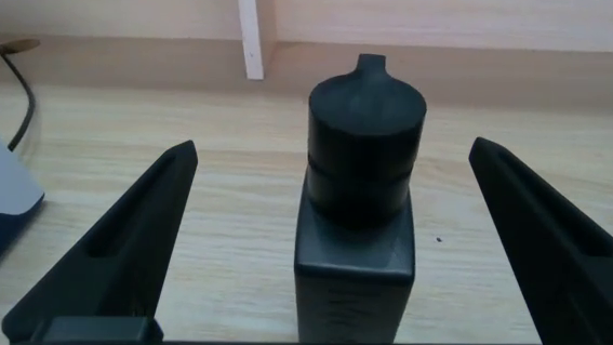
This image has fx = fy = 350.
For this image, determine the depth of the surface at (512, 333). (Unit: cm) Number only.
21
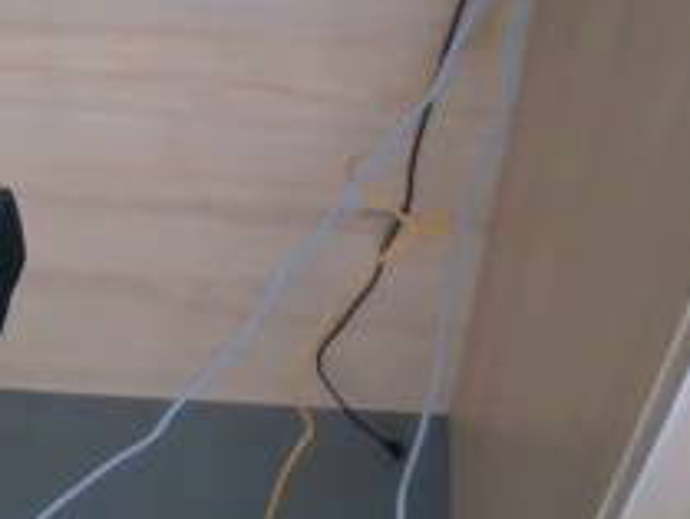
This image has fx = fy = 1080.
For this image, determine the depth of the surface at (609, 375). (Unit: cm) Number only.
60
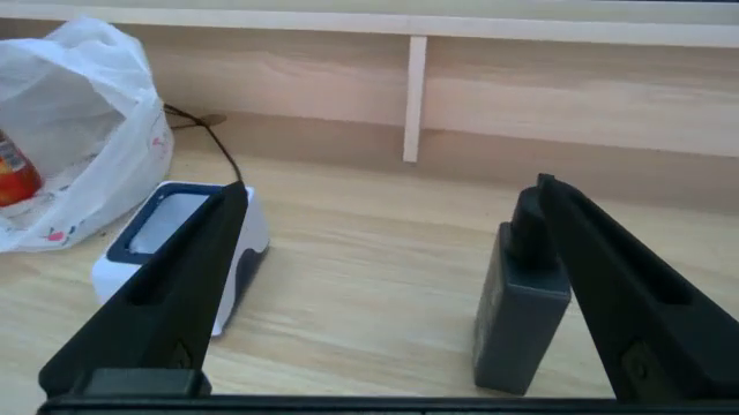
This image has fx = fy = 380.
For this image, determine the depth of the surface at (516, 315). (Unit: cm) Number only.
22
